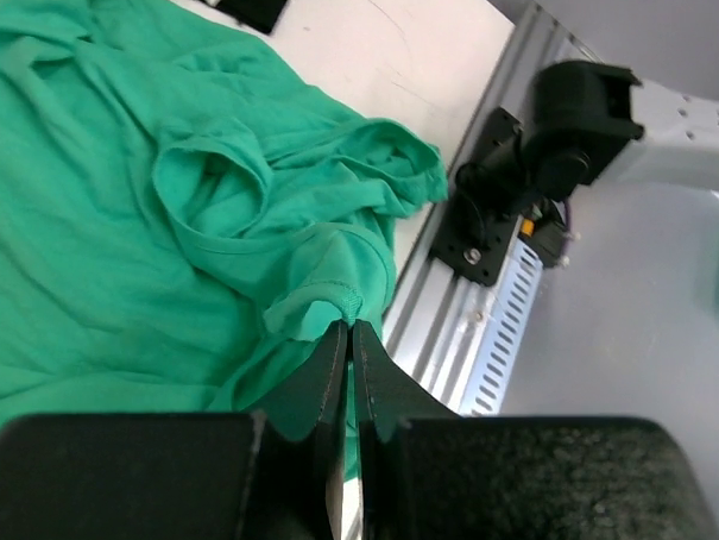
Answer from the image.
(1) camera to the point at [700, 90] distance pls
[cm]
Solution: 59.8 cm.
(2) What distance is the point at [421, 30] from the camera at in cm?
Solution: 49.5 cm.
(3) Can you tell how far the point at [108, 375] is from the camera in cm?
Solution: 27.2 cm.
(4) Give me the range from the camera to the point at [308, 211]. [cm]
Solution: 32.0 cm.
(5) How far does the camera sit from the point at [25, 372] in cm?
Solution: 25.6 cm.
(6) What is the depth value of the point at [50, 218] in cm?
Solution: 28.3 cm.
